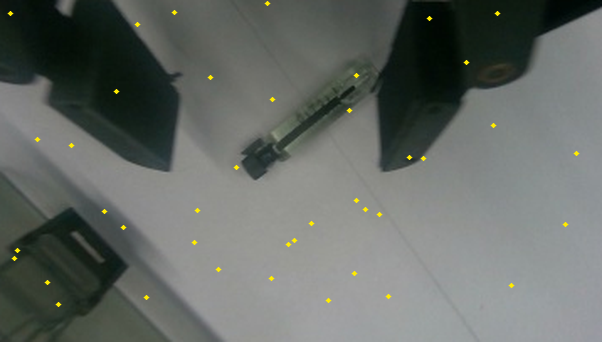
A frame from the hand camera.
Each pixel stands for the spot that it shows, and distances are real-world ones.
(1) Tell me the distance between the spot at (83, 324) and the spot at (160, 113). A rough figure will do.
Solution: 6 centimetres
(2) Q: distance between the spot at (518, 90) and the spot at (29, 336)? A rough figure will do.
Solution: 16 centimetres
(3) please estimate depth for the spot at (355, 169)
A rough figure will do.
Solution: 13 centimetres
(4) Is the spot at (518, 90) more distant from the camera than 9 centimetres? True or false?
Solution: true
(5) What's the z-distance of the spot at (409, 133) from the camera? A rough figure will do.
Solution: 8 centimetres
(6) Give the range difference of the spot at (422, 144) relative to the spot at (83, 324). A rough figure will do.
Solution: -2 centimetres
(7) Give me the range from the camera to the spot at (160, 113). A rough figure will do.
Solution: 9 centimetres
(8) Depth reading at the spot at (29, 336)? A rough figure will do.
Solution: 9 centimetres
